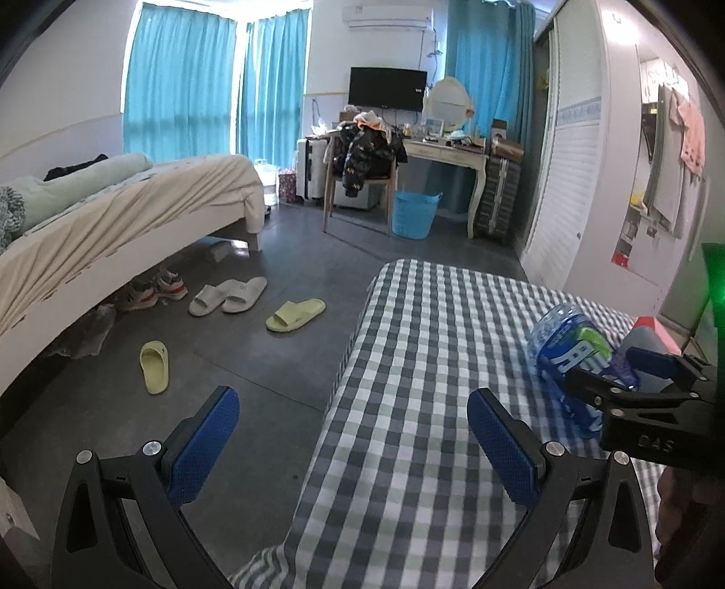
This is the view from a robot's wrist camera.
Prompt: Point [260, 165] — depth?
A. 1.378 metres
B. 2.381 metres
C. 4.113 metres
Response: B.

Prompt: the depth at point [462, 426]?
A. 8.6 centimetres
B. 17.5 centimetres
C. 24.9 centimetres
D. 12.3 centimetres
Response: B.

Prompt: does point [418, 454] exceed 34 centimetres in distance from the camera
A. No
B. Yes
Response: A.

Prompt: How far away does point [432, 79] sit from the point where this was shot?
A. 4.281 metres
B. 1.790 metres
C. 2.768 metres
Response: B.

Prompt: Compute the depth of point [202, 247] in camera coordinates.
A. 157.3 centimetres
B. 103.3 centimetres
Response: A.

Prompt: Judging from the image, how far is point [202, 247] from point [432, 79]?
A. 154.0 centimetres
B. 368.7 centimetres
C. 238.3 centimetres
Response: C.

